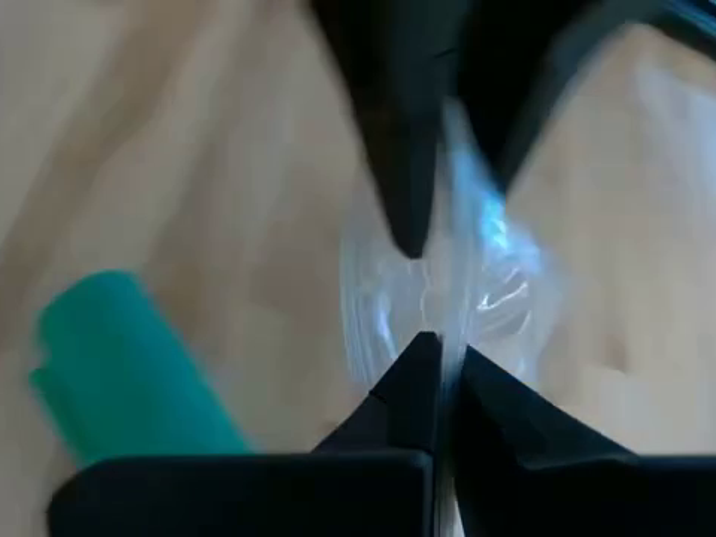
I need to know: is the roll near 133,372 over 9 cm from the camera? Yes
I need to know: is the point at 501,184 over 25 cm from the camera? No
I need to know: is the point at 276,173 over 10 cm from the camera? Yes
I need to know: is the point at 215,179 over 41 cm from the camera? No
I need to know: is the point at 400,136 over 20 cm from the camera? No
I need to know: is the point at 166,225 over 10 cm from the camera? Yes
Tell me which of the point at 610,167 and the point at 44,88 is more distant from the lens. The point at 610,167 sits farther back.
